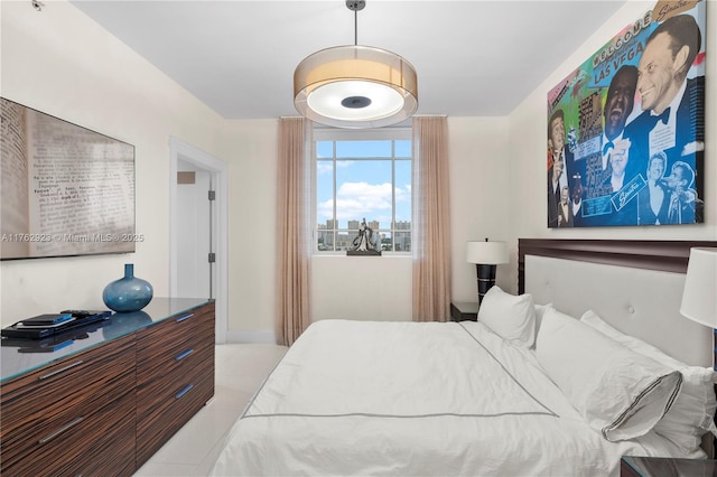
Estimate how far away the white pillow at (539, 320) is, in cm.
239.8
